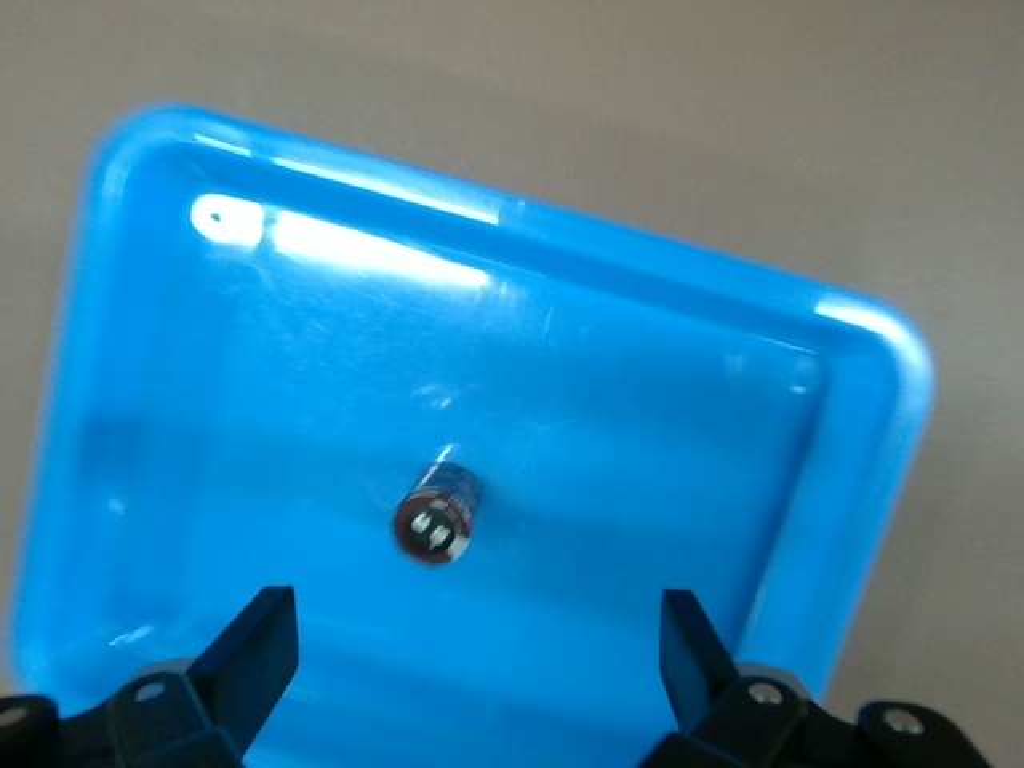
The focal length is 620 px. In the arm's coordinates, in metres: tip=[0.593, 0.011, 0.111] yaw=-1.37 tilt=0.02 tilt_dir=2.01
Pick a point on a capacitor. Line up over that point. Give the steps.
Capacitor: pixel (436, 511)
Spot straight below the gripper: (499, 507)
Gap right in the picture ≈ -0.021 m
Gap up in the picture ≈ 0.011 m
Picture right, in the arm's axes = (cos(yaw), sin(yaw)) = (cos(-1.37), sin(-1.37)) = (0.199, -0.980)
Picture up, in the arm's axes = (-sin(yaw), cos(yaw)) = (0.980, 0.199)
Move = gap right × picture right + gap up × picture up = -0.021 × (0.199, -0.980) + 0.011 × (0.980, 0.199) = (0.007, 0.023) m
Goal = tip + move = (0.593, 0.011) + (0.007, 0.023) = (0.600, 0.034) m
Length of the move = √(0.007² + 0.023²) = 0.024 m
Lined up before moving (within 0.02 m)? 0.024 ≥ 0.02, so no
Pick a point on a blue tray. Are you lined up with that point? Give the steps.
Blue tray: pixel (304, 319)
Spot straight below the gripper: (499, 507)
Gap right in the picture ≈ -0.082 m
Gap up in the picture ≈ 0.085 m
Picture right, in the arm's axes = (cos(yaw), sin(yaw)) = (cos(-1.37), sin(-1.37)) = (0.199, -0.980)
Picture up, in the arm's axes = (-sin(yaw), cos(yaw)) = (0.980, 0.199)
Move = gap right × picture right + gap up × picture up = -0.082 × (0.199, -0.980) + 0.085 × (0.980, 0.199) = (0.067, 0.097) m
Goal = tip + move = (0.593, 0.011) + (0.067, 0.097) = (0.660, 0.108) m
Length of the move = √(0.067² + 0.097²) = 0.118 m
Lined up (within 0.02 m)? 0.118 ≥ 0.02, so no
